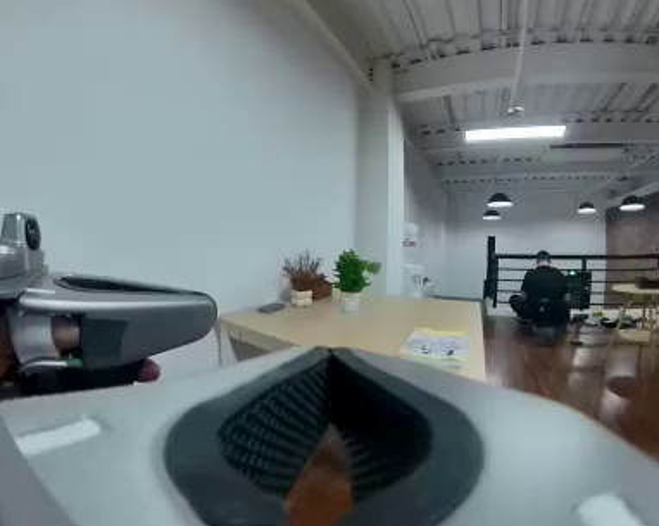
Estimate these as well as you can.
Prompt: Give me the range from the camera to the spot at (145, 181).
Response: 775 millimeters

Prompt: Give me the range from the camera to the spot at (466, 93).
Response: 2608 millimeters

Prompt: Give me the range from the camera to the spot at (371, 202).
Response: 2279 millimeters

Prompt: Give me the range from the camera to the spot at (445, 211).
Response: 5357 millimeters

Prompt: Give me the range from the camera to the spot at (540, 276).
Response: 2642 millimeters

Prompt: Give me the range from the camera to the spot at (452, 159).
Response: 4681 millimeters

